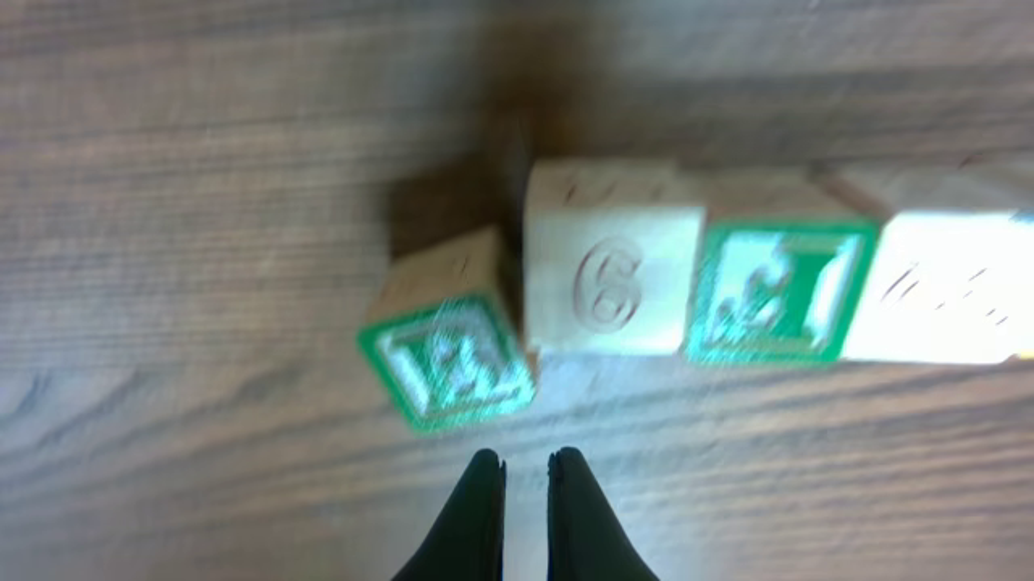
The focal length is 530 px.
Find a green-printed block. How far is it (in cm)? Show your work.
Position in the image: (784, 268)
Opposite edges: (697, 292), (860, 292)
Size in the image = 860 - 697 = 163 px
Physical size ≈ 2.8 cm
Depth = focal length · physical size / size in the image = 530 · 2.8 / 163 = 9.1 cm
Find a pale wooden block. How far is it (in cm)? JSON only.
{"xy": [945, 296], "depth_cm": 9.1}
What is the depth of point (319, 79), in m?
0.110
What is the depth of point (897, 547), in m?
0.166
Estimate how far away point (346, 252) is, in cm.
12.9
